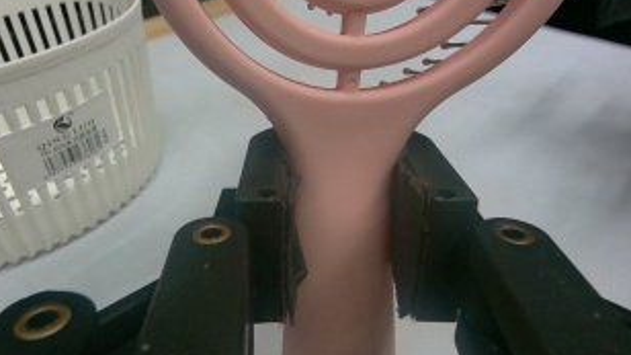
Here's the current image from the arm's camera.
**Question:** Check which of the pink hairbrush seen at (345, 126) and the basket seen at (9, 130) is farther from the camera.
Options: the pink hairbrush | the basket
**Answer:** the basket

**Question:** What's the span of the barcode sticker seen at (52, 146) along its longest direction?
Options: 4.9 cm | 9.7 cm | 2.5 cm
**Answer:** 4.9 cm

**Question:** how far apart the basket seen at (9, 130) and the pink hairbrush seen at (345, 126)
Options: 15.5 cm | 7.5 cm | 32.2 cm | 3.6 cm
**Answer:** 15.5 cm

